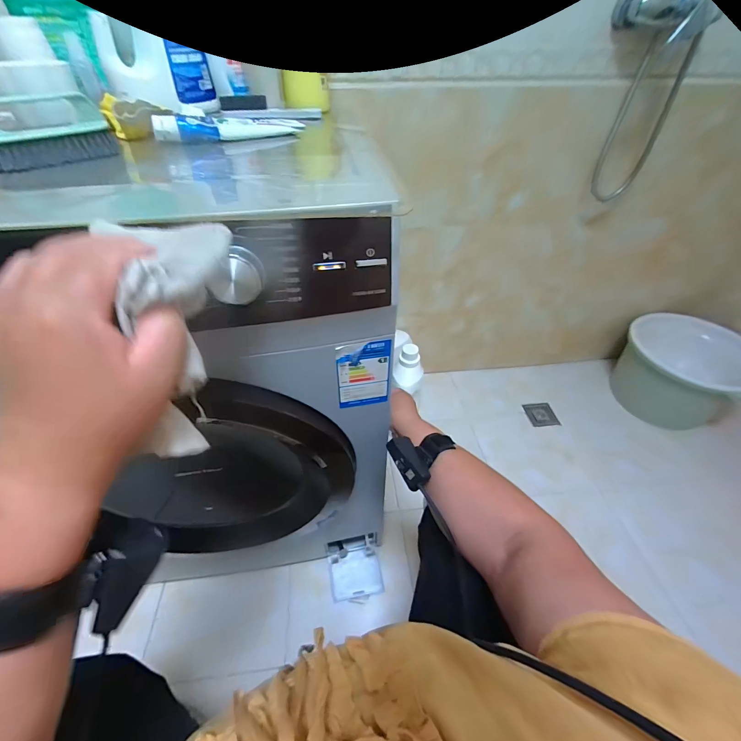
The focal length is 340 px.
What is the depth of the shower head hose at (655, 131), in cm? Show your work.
Edges: (695, 35), (623, 193)
Actual size ≈ 46.2 cm
Size in pixels = √((695 − 623)² + (193 − 35)²) = 174 px
Depth = focal length × actual size ÷ size in pixels = 340 × 46.2 ÷ 174 = 90.3 cm
